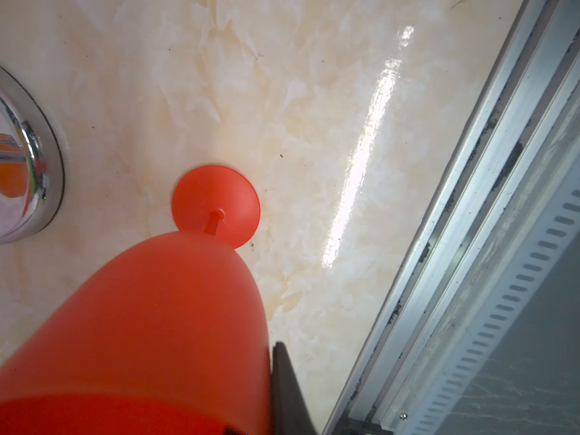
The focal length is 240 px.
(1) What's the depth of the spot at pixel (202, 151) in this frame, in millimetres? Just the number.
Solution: 192
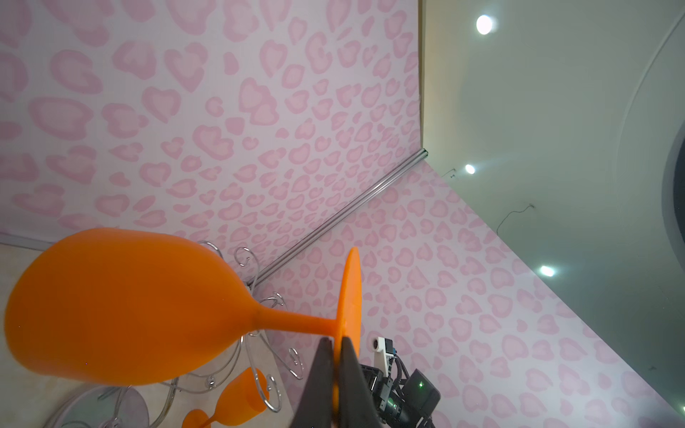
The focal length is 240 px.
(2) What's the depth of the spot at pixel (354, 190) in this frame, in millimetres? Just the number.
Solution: 1010
